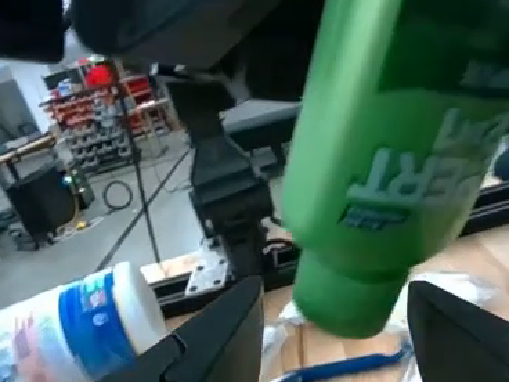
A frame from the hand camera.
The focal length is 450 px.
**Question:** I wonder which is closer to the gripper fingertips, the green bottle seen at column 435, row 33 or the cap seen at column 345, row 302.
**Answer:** That's the cap.

